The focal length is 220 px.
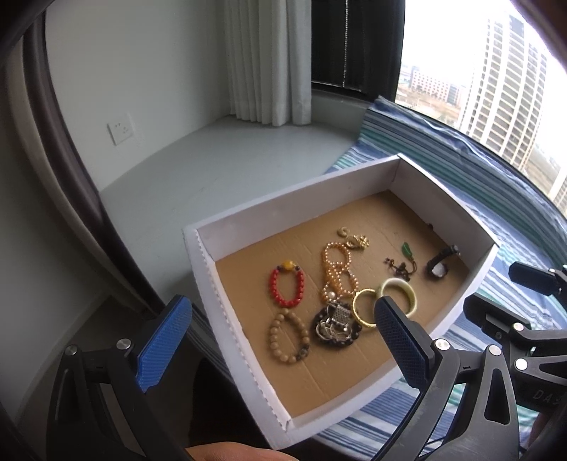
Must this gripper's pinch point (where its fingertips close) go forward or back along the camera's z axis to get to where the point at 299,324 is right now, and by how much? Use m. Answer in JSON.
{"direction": "forward", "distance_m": 0.167}

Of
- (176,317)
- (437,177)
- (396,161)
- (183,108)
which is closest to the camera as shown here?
(176,317)

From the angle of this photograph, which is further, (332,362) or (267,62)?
(267,62)

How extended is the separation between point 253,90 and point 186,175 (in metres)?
0.427

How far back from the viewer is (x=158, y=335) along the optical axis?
0.240 feet

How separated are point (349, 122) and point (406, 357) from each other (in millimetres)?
792

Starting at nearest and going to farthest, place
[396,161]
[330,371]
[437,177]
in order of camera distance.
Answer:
[330,371]
[396,161]
[437,177]

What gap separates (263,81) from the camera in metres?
0.641

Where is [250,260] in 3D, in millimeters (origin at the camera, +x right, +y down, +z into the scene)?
(-53, 44, 379)

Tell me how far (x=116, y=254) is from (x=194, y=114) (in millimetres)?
623

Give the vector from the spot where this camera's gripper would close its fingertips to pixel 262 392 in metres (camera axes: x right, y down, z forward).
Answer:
(-0.018, 0.112, 0.036)

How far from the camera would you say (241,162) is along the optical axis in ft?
1.972

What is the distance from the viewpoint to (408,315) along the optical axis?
283mm

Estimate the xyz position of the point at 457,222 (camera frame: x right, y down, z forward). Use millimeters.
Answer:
(361, -25, 340)

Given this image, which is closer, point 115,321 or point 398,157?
point 398,157

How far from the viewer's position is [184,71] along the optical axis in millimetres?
598

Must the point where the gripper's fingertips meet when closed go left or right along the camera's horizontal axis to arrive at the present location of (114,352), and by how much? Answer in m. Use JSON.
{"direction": "left", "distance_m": 0.063}

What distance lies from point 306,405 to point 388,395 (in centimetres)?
11.9

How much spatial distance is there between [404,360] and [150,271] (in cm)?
44.0

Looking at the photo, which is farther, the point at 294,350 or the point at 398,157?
the point at 398,157

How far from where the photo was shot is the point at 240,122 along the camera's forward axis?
2.680ft

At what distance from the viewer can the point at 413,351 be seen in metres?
0.065

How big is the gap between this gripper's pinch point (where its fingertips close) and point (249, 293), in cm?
22.2

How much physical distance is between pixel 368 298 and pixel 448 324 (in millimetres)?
146

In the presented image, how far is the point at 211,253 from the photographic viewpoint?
1.175 ft

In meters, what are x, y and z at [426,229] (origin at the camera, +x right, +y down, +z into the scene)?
(0.326, -0.012, 0.411)

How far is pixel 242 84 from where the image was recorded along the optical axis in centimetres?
70.1
